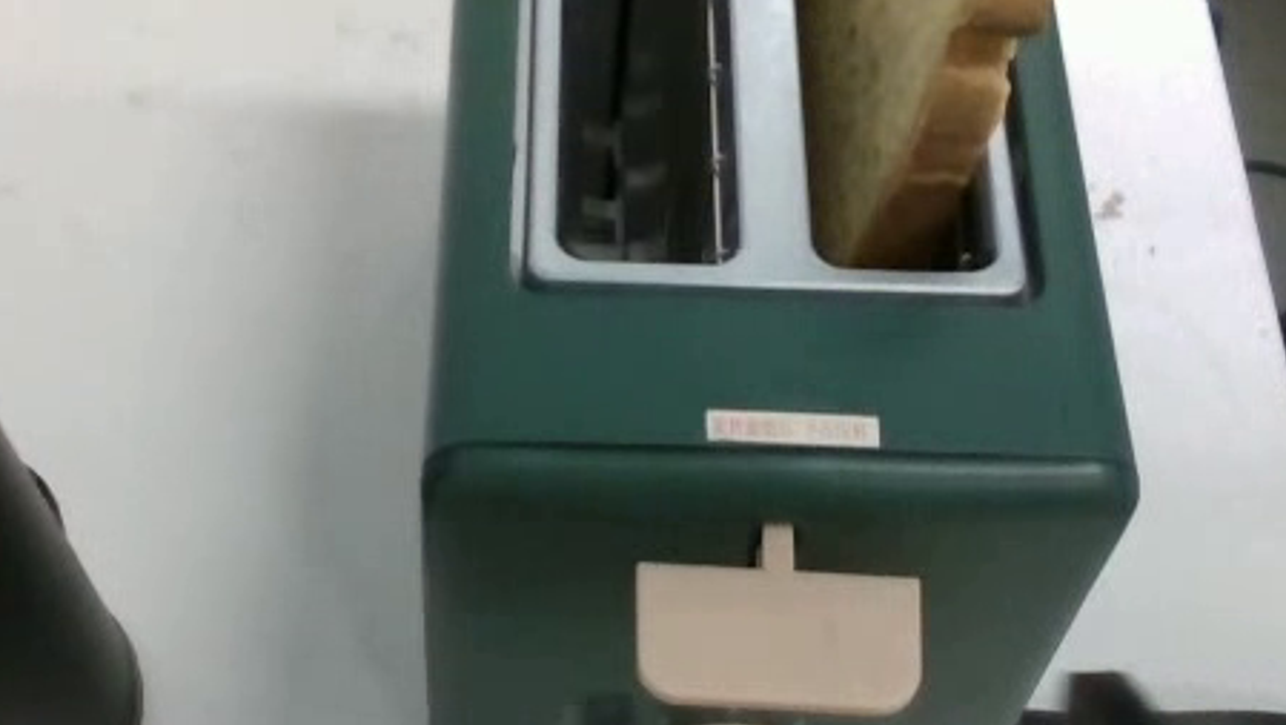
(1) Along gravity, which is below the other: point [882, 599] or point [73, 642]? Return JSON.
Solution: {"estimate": "point [73, 642]"}
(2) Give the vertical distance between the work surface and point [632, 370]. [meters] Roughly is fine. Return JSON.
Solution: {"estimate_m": 0.16}
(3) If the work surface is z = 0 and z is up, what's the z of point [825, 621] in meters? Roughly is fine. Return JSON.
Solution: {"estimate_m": 0.14}
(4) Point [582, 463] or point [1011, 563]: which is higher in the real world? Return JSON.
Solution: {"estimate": "point [582, 463]"}
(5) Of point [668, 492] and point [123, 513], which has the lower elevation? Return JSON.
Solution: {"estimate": "point [123, 513]"}
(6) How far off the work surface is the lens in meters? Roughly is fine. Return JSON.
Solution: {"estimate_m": 0.40}
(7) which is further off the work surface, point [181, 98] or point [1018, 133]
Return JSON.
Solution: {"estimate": "point [1018, 133]"}
